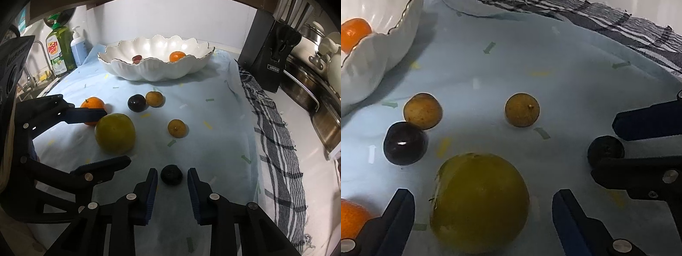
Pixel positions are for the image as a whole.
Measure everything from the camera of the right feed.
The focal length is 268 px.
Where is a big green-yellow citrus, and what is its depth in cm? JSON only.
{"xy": [478, 202], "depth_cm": 10.2}
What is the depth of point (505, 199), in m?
0.106
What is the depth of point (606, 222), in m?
0.120
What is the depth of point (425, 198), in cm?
14.7
